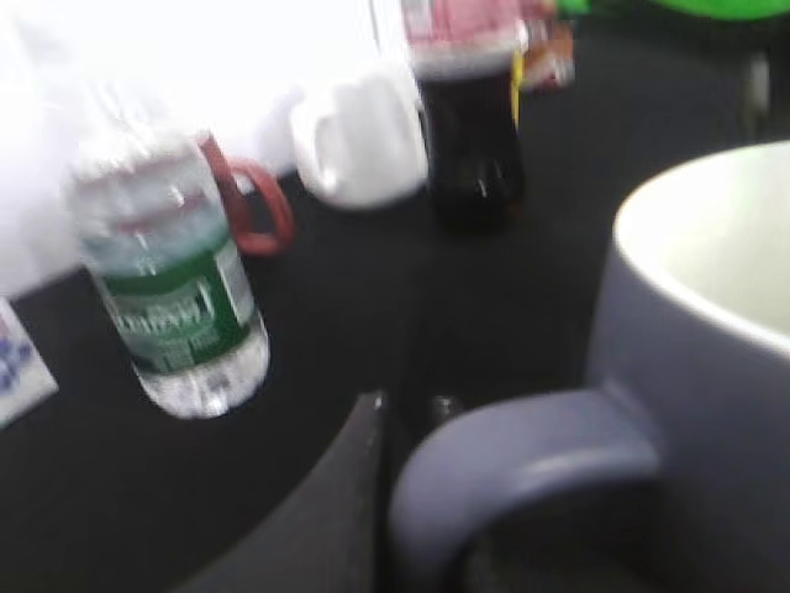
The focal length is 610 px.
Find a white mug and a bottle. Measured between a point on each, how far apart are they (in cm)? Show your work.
White mug: at (358, 135), depth ≈ 40.7 cm
Bottle: at (163, 262), depth ≈ 23.3 cm
Difference in the image plane ≈ 11.0 cm
Depth difference = 40.7 - 23.3 = 17.4 cm
Straight-line distance = √(difference in the image plane² + depth difference²) = √(11.0² + 17.4²) = 20.6 cm
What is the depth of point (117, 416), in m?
0.28
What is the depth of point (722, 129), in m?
0.44
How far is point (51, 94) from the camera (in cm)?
21.4
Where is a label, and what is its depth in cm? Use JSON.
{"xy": [182, 315], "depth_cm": 24.4}
